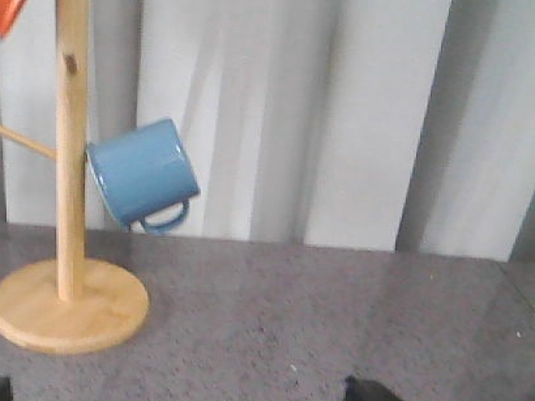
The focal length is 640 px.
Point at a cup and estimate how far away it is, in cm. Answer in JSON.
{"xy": [144, 174], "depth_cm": 46.1}
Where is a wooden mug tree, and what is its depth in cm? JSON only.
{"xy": [71, 303], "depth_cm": 53.2}
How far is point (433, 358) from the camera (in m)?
0.522
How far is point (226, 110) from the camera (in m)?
0.605
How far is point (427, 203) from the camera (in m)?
0.663
